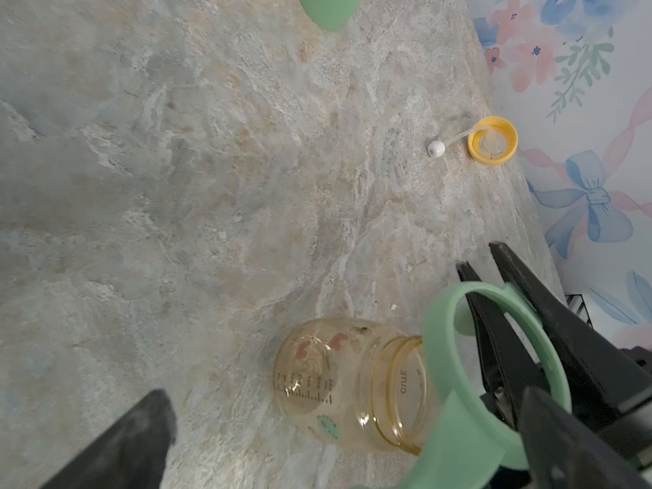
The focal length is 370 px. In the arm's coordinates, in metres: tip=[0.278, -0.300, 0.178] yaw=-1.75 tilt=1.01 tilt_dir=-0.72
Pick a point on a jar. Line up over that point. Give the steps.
Jar: pixel (354, 391)
Spot straight below the gripper: (170, 367)
Error right in the picture ≈ 0.068 m
Error up in the picture ≈ -0.009 m
Picture right, in the arm's axes = (cos(yaw), sin(yaw)) = (cos(-1.75), sin(-1.75)) = (-0.178, -0.984)
Picture up, in the arm's axes = (-sin(yaw), cos(yaw)) = (0.984, -0.178)
Move = error right * picture right + error up * picture up = 0.068 * (-0.178, -0.984) + (-0.009) * (0.984, -0.178) = (-0.021, -0.065) m
Target = tip + move = (0.278, -0.300) + (-0.021, -0.065) = (0.257, -0.365) m
Length of the move = sqrt((-0.021)^2 + (-0.065)^2) = 0.068 m
Lined up before moving (within 0.02 m)? 0.068 >= 0.02, so no
